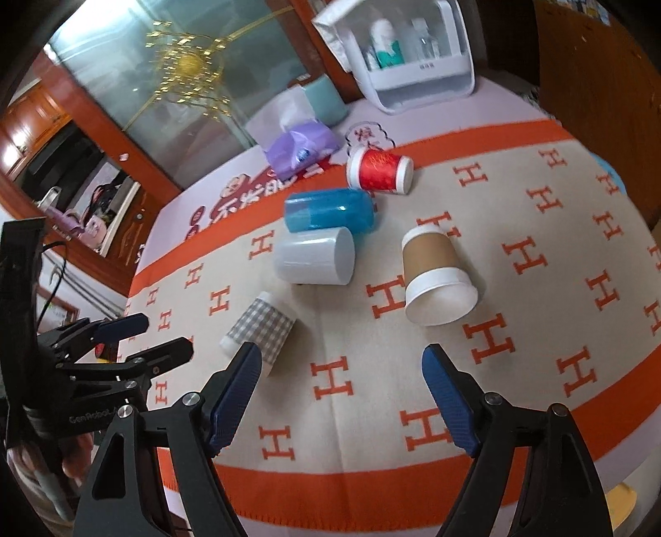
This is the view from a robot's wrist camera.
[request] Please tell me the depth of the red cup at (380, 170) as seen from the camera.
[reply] 0.329m
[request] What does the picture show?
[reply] Several cups lie on their sides on a cloth-covered table, with black gripper jaws with blue pads in the foreground and a purple packet and a white container at the back.
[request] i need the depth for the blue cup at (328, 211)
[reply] 0.315m
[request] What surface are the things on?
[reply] They are on a table covered with a cream cloth that has an orange border and orange H patterns.
